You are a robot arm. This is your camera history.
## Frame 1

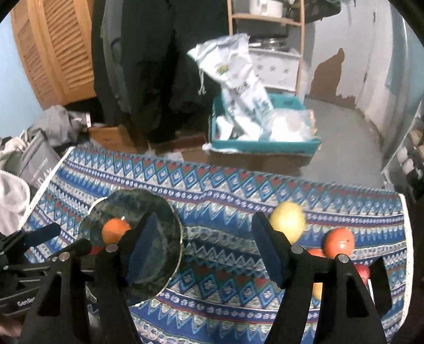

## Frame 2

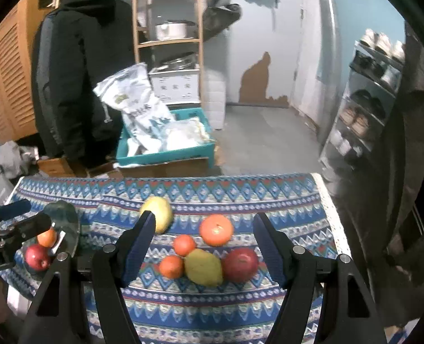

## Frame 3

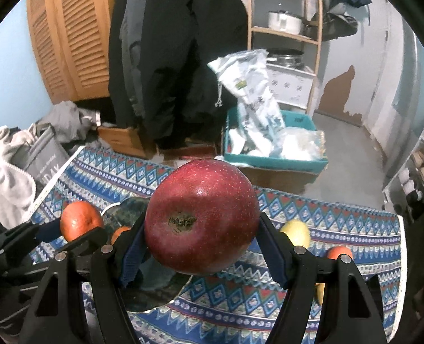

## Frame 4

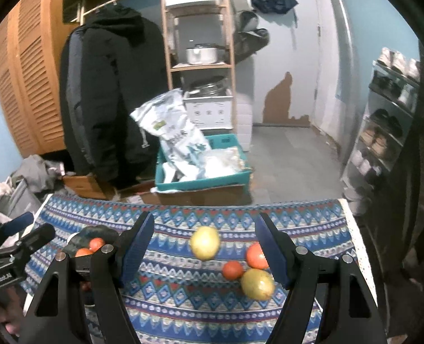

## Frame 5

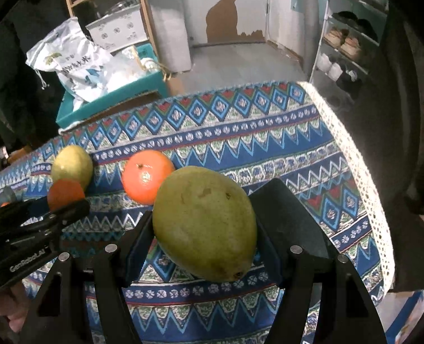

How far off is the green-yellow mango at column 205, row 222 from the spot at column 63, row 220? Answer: 0.13 m
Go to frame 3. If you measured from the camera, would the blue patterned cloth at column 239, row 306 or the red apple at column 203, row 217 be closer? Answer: the red apple
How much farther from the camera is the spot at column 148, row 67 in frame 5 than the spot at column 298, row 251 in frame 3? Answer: 0.30 m
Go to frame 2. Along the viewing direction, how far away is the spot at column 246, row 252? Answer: 0.28 m
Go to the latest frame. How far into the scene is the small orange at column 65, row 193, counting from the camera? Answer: 0.12 m
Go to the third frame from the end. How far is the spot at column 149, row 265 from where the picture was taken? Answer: 0.29 m
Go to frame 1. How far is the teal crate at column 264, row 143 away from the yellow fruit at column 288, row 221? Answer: 0.27 m
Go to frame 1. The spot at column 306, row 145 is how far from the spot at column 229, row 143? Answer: 0.24 m
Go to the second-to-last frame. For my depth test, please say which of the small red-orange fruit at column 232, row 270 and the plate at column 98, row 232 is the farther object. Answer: the plate
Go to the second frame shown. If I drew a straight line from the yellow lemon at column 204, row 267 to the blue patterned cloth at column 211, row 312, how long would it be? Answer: 0.09 m
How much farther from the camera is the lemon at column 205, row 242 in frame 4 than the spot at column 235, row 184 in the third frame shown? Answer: 0.26 m
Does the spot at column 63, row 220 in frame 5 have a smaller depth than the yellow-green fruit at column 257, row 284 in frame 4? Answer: yes
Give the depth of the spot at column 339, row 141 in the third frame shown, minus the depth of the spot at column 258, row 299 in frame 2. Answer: 0.85 m
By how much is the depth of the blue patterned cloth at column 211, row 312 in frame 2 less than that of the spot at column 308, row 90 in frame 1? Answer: 1.07 m
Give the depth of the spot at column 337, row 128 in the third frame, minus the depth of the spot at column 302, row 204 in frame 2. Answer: 0.83 m
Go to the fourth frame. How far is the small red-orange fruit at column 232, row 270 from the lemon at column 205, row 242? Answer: 0.09 m
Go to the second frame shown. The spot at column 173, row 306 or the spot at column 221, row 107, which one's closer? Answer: the spot at column 173, row 306
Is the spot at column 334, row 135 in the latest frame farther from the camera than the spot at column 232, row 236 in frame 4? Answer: no
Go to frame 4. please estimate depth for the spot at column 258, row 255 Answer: 0.33 m
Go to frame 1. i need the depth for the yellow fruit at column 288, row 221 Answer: 0.26 m
